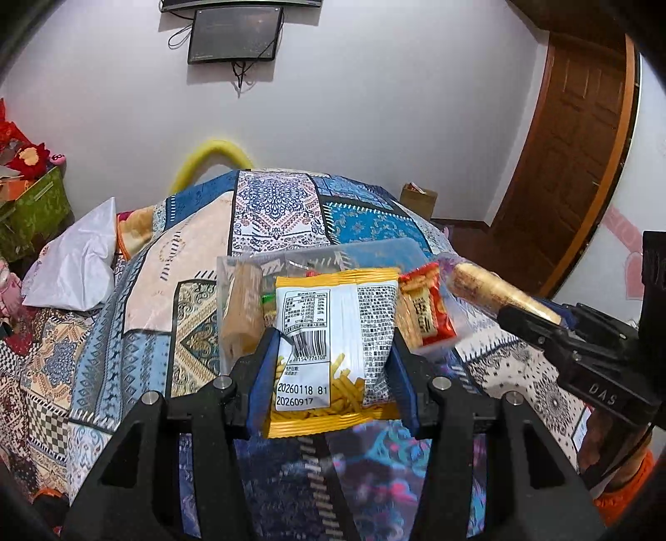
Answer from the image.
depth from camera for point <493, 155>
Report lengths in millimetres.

The camera is 1563 millimetres from point <493, 155>.

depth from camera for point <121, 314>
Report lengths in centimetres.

27.7 centimetres from the camera.

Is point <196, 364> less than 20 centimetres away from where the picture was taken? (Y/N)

N

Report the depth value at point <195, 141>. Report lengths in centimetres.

Approximately 101.4 centimetres.

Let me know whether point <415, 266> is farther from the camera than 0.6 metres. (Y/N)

N

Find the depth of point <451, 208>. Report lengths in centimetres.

182.8 centimetres.

